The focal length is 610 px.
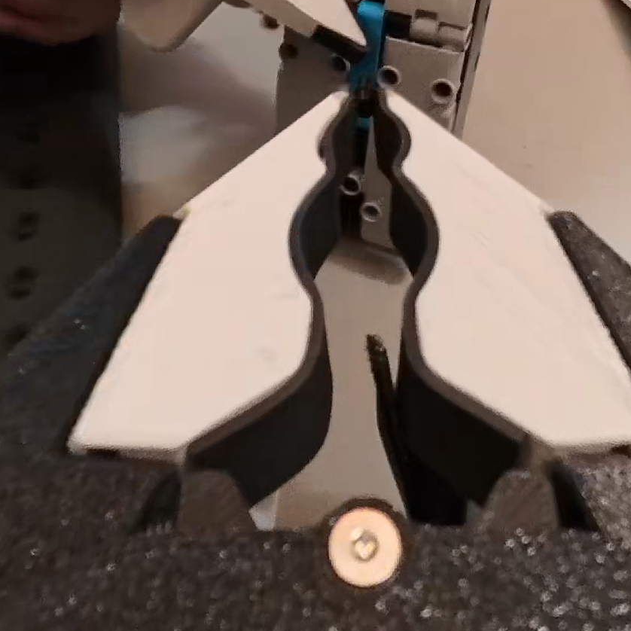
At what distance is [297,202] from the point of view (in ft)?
0.315

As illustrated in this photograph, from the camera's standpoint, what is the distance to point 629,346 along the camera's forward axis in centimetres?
7.4

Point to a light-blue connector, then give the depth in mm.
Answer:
(372,17), 152 mm

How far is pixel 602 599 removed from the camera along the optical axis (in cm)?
5.4

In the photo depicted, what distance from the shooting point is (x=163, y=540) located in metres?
0.060

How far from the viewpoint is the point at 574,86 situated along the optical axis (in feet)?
0.752

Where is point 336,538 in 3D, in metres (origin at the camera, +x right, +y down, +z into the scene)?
(0.002, 0.018, 0.060)

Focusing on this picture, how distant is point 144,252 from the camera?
9.1cm

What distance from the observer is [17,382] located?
78 mm

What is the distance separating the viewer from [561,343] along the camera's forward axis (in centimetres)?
7.5

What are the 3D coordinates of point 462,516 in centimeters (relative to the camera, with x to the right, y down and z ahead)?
(4.4, 5.3, 19.2)
